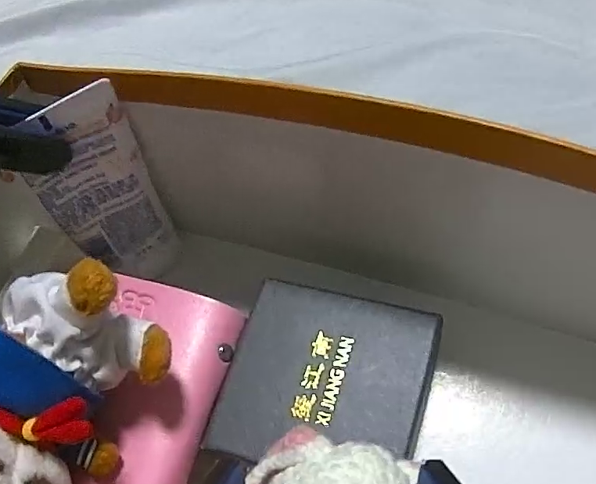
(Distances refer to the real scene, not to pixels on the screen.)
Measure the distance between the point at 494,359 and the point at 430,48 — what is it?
0.669 ft

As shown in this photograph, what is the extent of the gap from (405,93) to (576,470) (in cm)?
21.5

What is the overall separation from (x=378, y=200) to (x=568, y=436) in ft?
0.376

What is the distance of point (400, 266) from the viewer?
9.11 inches

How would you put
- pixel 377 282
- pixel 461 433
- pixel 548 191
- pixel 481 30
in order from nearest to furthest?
pixel 548 191 < pixel 461 433 < pixel 377 282 < pixel 481 30

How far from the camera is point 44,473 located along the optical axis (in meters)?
0.165

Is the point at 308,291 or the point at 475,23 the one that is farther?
the point at 475,23

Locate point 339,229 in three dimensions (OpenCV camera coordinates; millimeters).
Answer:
(16, -5, 228)

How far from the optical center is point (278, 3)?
1.251 feet

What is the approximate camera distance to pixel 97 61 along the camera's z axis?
37.7 centimetres

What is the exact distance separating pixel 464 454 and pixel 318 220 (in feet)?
0.349

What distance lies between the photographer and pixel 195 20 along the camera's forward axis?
0.385 meters

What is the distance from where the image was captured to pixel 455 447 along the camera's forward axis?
0.199 meters

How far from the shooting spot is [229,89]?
0.188m

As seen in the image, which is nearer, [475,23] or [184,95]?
[184,95]

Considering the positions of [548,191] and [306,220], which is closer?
[548,191]

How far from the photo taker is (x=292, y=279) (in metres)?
0.252

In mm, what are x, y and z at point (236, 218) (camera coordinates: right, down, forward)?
(-26, -10, 250)

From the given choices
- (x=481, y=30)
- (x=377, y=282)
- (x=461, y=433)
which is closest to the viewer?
(x=461, y=433)

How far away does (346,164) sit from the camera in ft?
0.645

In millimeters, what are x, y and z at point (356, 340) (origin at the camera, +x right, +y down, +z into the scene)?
(21, 35, 205)

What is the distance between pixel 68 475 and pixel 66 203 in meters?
0.105

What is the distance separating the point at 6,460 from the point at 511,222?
0.181 metres
